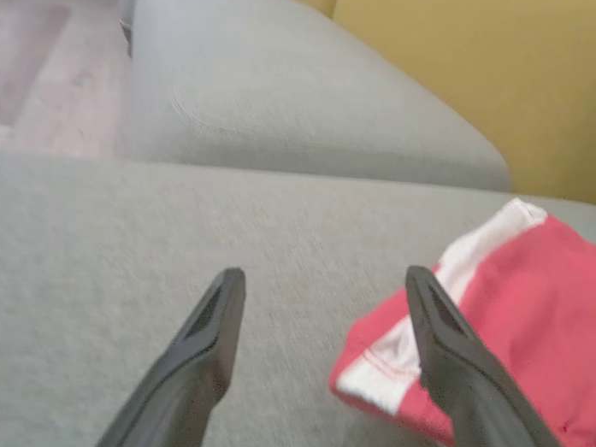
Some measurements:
Prompt: How much deeper does point (x=26, y=54) sit in the image than point (x=50, y=358)? In centimeters, please. Round it.
Response: approx. 123 cm

Prompt: If I'm looking through this camera, how far away is point (x=93, y=362)? In centimeters, please. Round it.
Response: approx. 15 cm

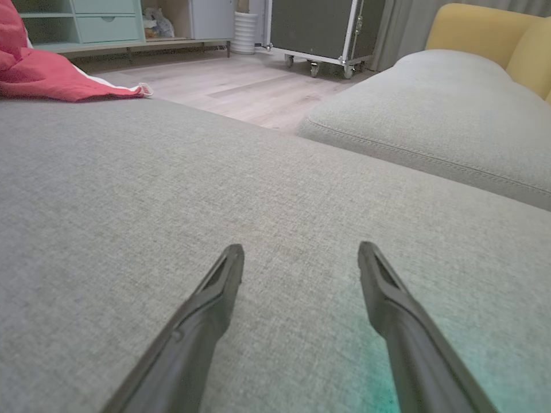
Prompt: How much deeper does point (x=477, y=49) sit in the image than point (x=388, y=244)? In centimeters, please. Round it.
Response: approx. 191 cm

Prompt: If I'm looking through this camera, how far away is point (x=92, y=153)? In centimeters, please. Round it.
Response: approx. 20 cm

